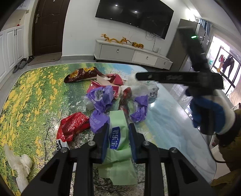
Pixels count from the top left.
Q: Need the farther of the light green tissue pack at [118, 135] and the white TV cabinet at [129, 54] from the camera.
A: the white TV cabinet
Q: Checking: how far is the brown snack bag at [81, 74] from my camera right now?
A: 22.9 centimetres
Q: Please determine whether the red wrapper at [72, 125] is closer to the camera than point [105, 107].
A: yes
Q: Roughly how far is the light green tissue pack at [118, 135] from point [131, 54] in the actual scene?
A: 162.8 centimetres
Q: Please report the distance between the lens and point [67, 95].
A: 19.6 centimetres
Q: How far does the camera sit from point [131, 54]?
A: 146.1 centimetres
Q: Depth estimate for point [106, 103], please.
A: 16.2 centimetres
